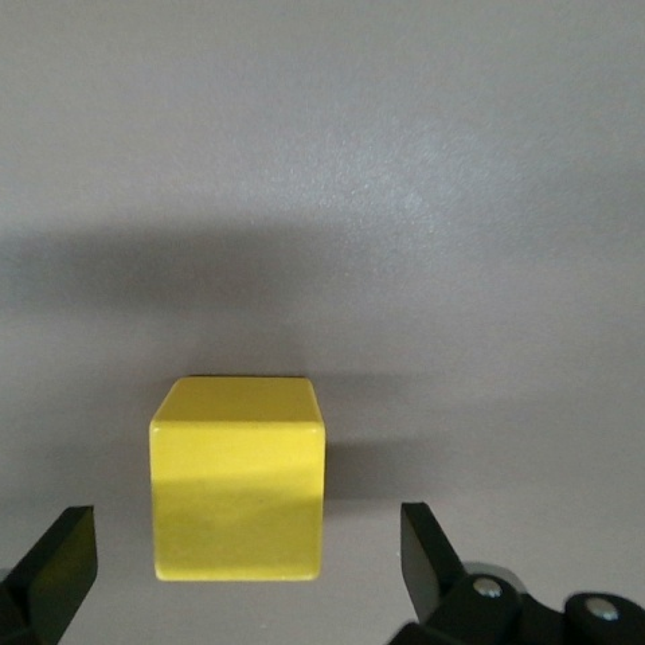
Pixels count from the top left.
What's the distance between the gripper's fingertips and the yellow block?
1.2 in in a straight line.
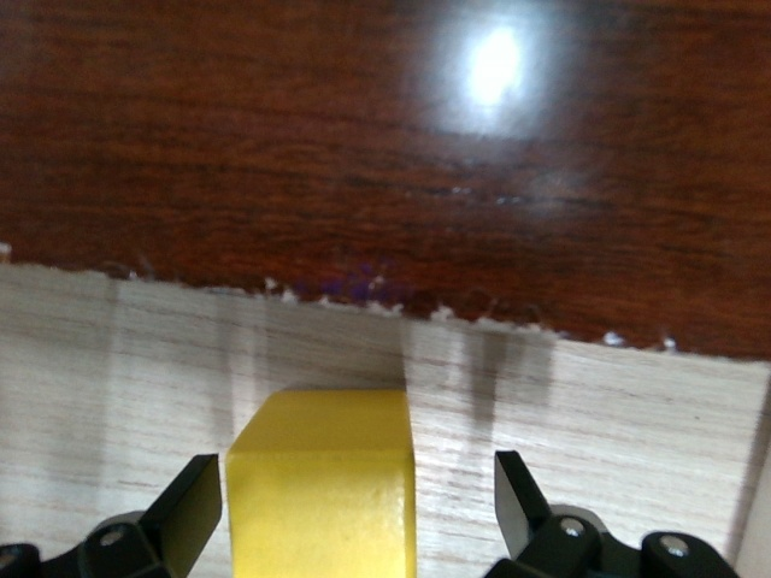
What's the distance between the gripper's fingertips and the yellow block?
1.9 in in a straight line.
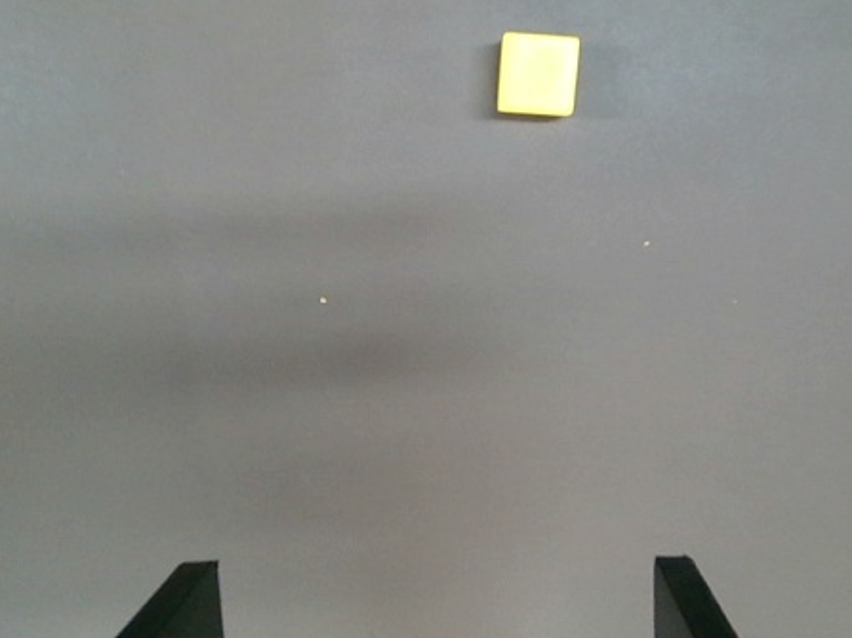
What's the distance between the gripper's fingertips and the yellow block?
15.1 in in a straight line.
